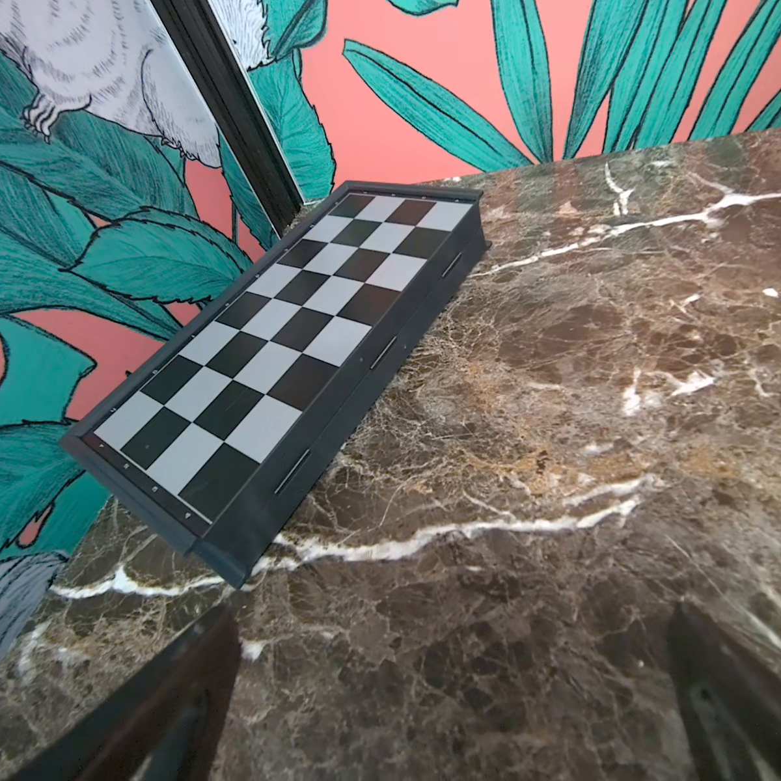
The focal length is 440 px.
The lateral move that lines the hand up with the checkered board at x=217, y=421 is 0.110 m left.
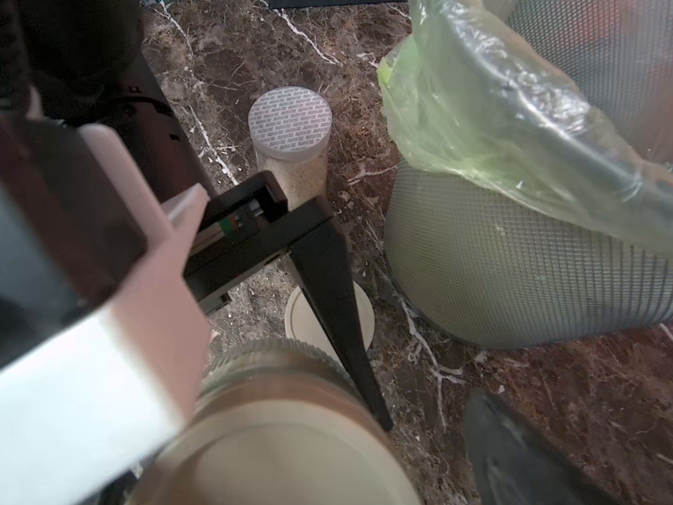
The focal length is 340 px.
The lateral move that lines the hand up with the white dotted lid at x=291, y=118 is 0.010 m left.
